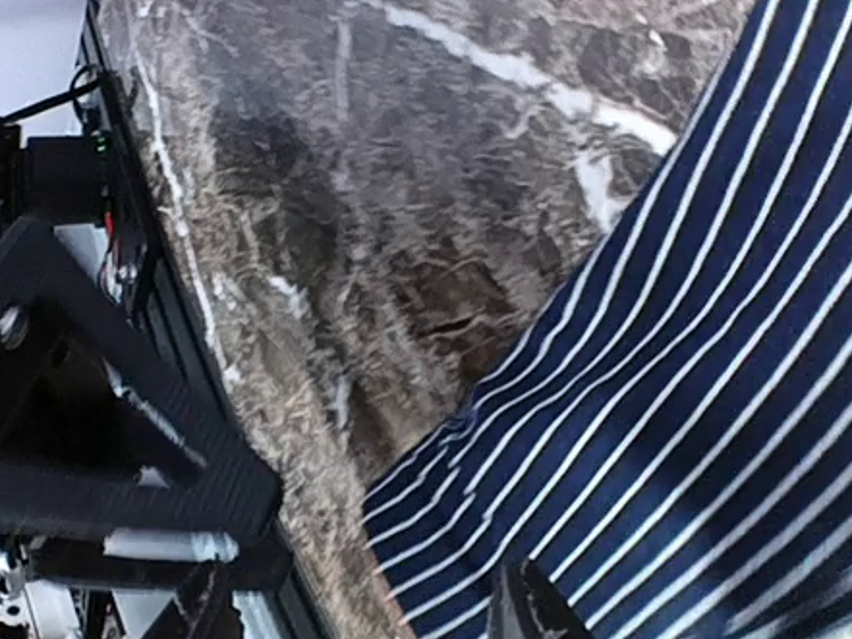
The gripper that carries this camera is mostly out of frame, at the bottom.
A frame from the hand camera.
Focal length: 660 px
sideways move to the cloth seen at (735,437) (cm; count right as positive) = +6.4
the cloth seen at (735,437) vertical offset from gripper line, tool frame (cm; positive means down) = -2.1
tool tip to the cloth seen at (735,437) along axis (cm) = 1.7
